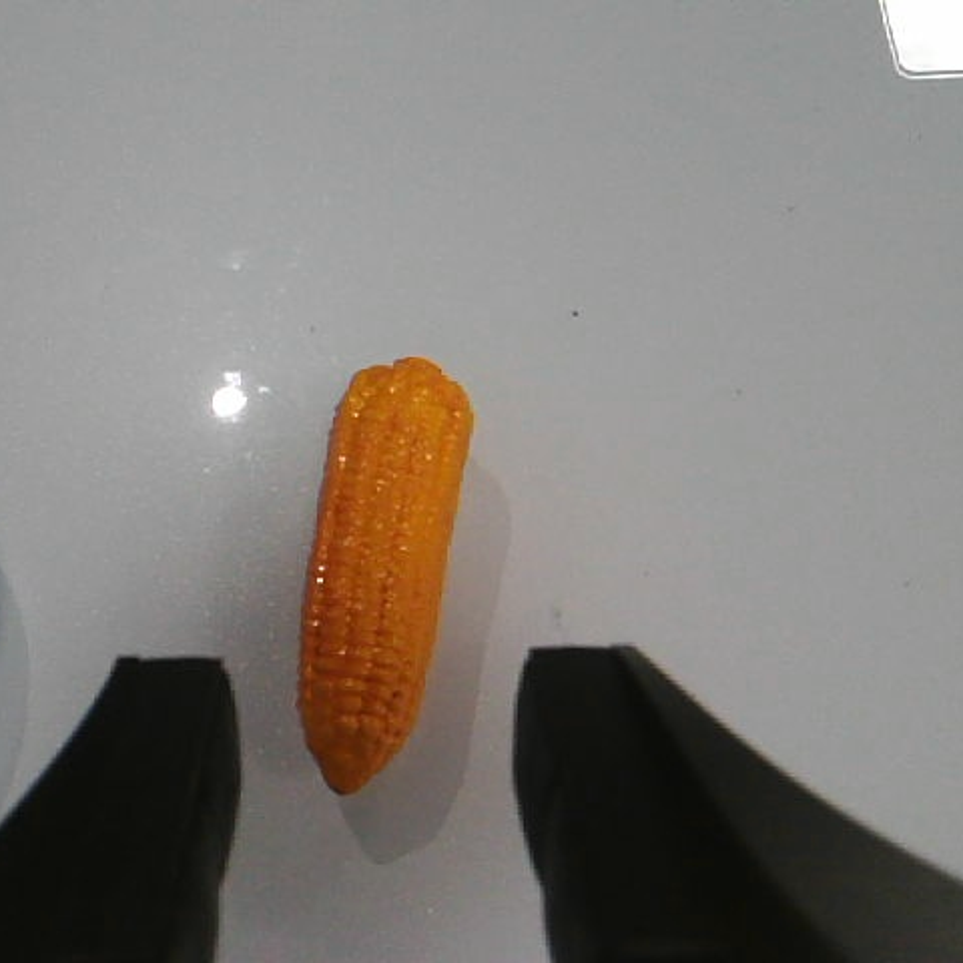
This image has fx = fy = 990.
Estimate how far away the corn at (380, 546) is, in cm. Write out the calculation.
True size ≈ 13.7 cm
Endpoints: (339, 791), (413, 357)
Size in pixels = √((413 - 339)² + (791 - 357)²) = 440 px
Depth = focal length · true size / size in pixels = 990 · 13.7 / 440 = 30.8 cm
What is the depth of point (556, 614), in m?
0.323
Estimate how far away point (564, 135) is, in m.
0.411
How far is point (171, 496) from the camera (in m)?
0.357
